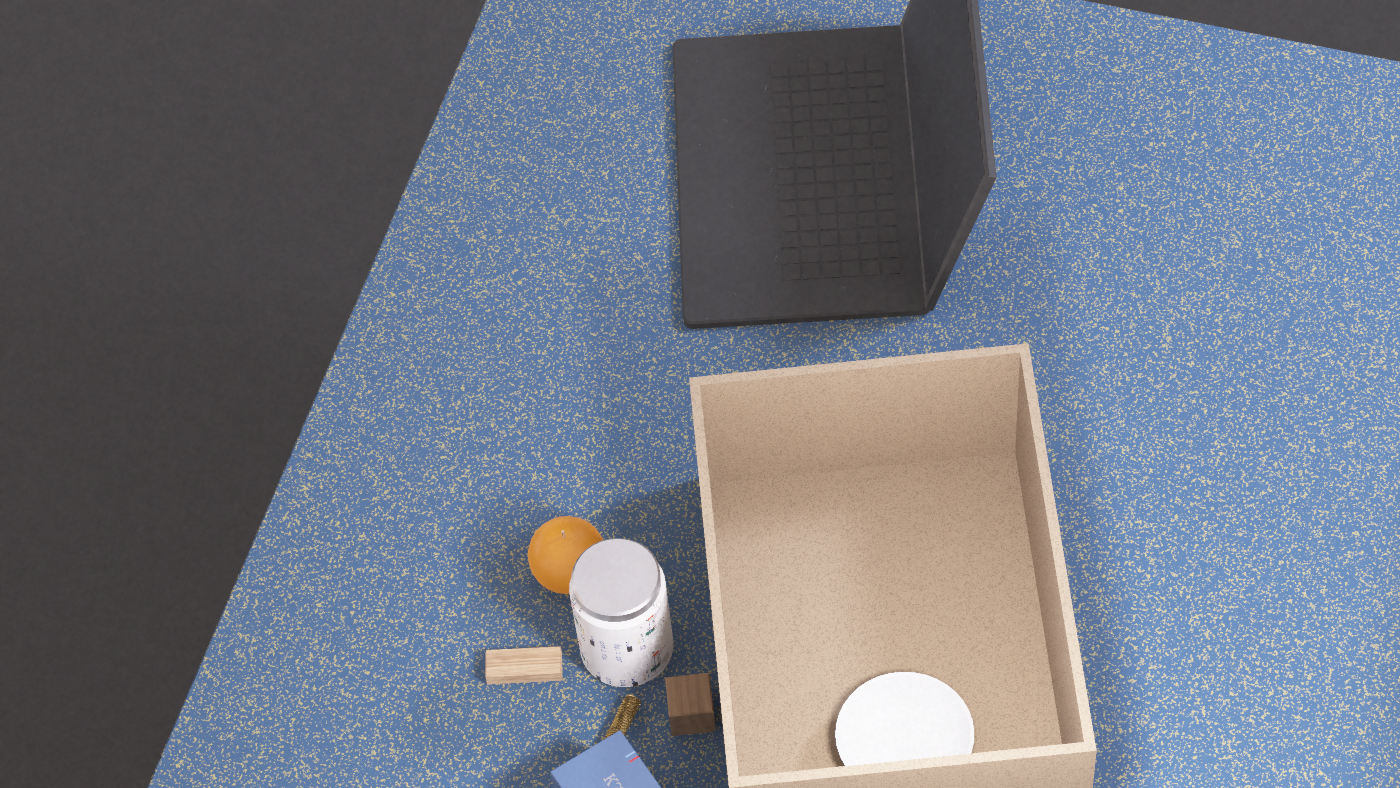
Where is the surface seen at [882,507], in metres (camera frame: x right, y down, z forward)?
(0.167, 0.104, 2.944)

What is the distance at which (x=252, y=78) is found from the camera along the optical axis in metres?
4.307

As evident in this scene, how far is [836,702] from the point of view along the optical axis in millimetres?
2839

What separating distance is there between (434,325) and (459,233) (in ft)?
0.358

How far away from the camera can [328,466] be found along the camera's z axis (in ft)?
9.863

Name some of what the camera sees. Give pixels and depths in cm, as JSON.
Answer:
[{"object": "laptop", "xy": [830, 167], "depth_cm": 314.5}, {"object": "block", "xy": [524, 665], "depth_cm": 286.3}]

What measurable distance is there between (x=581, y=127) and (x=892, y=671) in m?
0.684

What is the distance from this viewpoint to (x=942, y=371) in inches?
111.92

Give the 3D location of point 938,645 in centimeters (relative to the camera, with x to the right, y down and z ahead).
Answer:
(21.2, 22.4, 286.4)

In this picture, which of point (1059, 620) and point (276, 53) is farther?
point (276, 53)

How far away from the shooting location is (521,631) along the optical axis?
2.899 meters

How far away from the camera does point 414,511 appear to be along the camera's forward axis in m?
2.974

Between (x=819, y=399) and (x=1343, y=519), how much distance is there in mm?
490

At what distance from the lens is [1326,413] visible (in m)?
2.975

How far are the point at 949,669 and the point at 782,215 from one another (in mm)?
514

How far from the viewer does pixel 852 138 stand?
124.52 inches

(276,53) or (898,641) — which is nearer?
(898,641)

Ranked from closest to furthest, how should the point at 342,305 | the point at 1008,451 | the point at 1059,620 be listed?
the point at 1059,620 < the point at 1008,451 < the point at 342,305
